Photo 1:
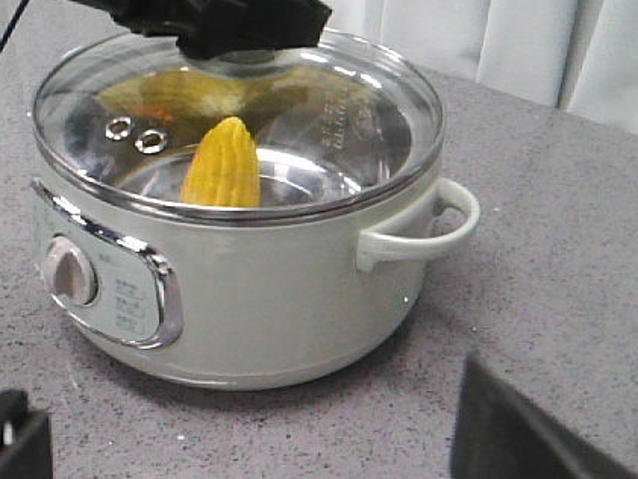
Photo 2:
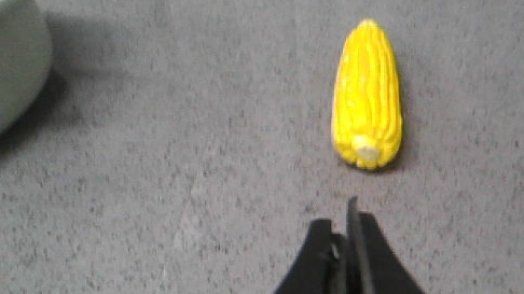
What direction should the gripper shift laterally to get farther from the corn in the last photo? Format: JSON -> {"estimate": "left"}
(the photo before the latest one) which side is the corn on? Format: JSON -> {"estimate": "left"}
